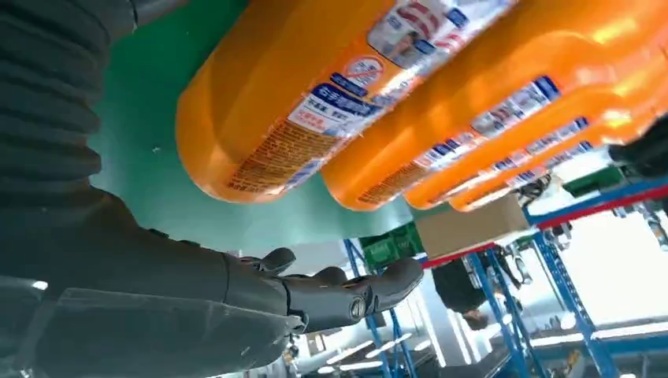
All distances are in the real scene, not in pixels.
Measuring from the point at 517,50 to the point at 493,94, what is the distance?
0.090ft

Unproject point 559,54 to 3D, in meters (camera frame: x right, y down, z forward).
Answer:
(0.128, -0.078, 0.191)

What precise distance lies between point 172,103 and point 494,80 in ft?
0.657

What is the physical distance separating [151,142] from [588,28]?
28.3 cm

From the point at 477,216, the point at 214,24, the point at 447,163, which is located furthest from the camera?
the point at 477,216

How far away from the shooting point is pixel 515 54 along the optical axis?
0.196 metres

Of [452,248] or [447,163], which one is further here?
[452,248]

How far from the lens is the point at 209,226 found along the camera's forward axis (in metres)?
0.462

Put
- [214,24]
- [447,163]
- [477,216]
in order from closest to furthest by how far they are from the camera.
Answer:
1. [214,24]
2. [447,163]
3. [477,216]

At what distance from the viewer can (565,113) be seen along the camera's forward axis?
0.918ft

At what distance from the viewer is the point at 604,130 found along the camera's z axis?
0.358 meters

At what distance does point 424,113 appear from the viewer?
0.764ft

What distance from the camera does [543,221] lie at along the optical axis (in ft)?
6.816

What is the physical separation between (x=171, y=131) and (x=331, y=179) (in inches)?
5.06

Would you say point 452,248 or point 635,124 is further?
point 452,248

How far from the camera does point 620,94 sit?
0.863ft

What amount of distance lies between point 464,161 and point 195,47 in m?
0.255

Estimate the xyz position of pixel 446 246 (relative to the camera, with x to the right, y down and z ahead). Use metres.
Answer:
(0.285, 0.141, 0.868)

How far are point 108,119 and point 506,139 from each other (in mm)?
311

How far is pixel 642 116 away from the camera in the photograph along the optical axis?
0.347 m

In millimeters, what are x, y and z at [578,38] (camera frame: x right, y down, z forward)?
(133, -83, 183)

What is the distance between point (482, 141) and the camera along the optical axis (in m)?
0.251

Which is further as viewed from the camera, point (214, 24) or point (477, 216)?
point (477, 216)
